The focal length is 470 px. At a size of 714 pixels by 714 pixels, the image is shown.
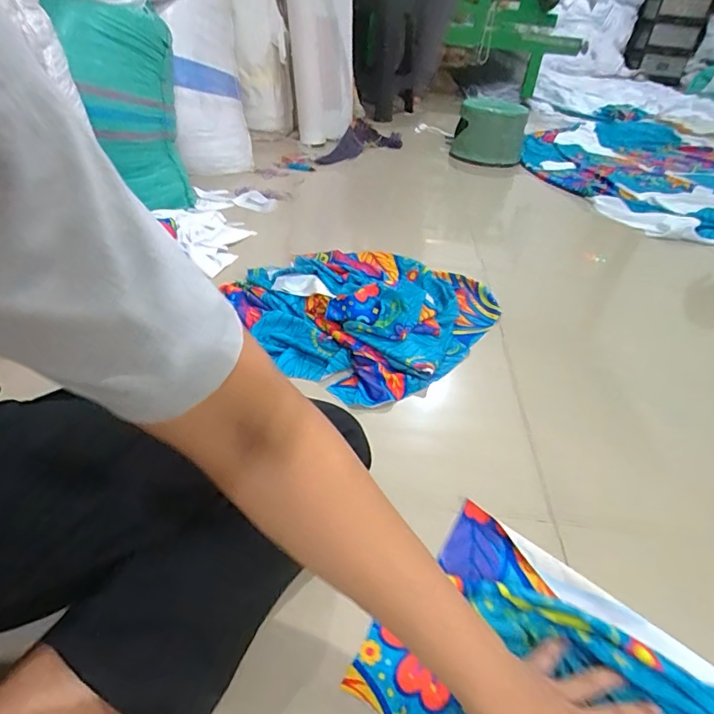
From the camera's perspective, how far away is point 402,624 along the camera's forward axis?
0.955 ft

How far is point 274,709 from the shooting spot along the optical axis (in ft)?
1.183

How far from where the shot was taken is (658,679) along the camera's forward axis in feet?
1.220

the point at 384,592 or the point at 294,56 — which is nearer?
the point at 384,592

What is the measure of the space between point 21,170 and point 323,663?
15.64 inches

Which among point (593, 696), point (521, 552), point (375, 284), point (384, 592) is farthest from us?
point (375, 284)

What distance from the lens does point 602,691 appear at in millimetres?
372

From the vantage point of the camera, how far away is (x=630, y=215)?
4.198 ft

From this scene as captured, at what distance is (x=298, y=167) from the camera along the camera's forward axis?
5.089 feet

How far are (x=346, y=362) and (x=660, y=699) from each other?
19.01 inches

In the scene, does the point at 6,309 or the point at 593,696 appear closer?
the point at 6,309

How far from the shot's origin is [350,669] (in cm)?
38.4

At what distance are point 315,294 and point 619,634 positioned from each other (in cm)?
58.3

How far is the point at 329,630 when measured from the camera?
0.407 m

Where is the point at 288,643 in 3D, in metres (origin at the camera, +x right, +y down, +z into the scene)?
(-0.058, 0.240, 0.393)

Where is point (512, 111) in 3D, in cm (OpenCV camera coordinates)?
(51.4, -81.2, 155.5)

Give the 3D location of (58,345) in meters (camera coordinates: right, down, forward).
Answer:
(-0.125, -0.005, 0.196)

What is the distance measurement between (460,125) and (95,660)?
1755 mm

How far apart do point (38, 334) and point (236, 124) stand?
1.465 metres

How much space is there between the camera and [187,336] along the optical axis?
22.7 cm

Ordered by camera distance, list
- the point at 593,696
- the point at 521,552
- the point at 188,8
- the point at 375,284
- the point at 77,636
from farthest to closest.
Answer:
the point at 188,8 → the point at 375,284 → the point at 521,552 → the point at 593,696 → the point at 77,636

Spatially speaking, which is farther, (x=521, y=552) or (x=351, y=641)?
(x=521, y=552)

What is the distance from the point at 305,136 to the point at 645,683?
203.0 centimetres
